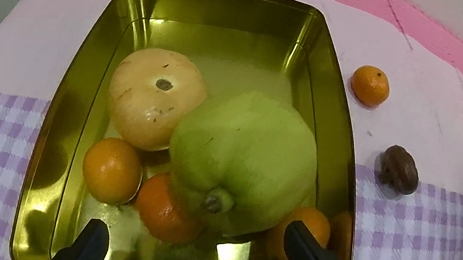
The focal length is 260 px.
Q1. is the round orange fruit at (111, 171) over 17 millimetres wide
Yes or no?
A1. Yes.

Q2. Estimate, in the real 3D scene, the distance from the round orange fruit at (111, 171) to the pale yellow grapefruit at (157, 98). Roughly is fine.
A2. The distance from the round orange fruit at (111, 171) to the pale yellow grapefruit at (157, 98) is 47 millimetres.

Q3. Give me the range from the camera to the dark brown fruit at (399, 169). Roughly is fine.
A3. The camera is separated from the dark brown fruit at (399, 169) by 148 millimetres.

